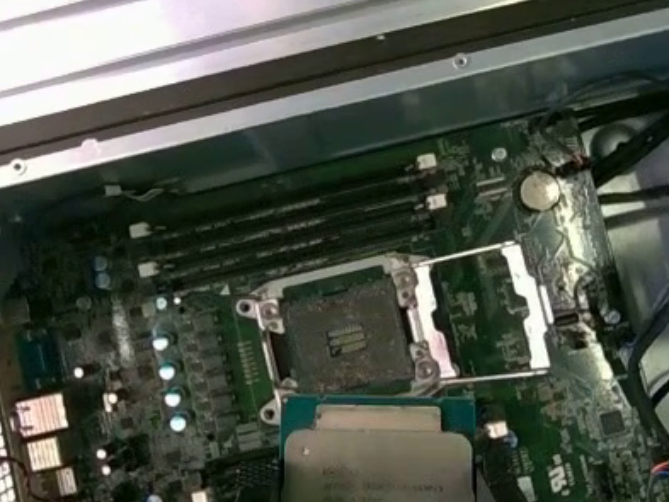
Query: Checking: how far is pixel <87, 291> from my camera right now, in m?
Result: Its depth is about 0.351 m.
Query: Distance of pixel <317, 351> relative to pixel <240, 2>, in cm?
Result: approx 19.7 cm
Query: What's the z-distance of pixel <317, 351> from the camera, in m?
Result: I'd say 0.346 m.
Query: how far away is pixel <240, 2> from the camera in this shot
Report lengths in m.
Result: It's 0.374 m away.
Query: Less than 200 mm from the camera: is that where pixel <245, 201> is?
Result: no
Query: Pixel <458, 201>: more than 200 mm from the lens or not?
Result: yes
